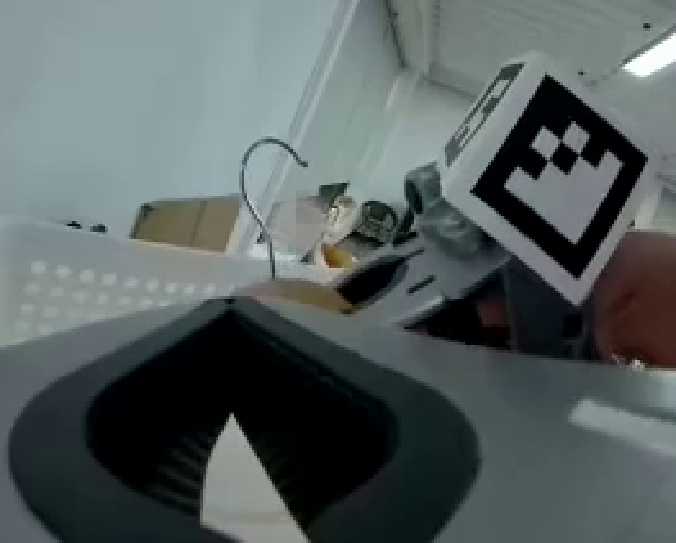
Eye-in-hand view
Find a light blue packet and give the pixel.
no light blue packet in this image
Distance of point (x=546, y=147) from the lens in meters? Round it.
0.13 m
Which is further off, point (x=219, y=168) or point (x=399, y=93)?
point (x=399, y=93)
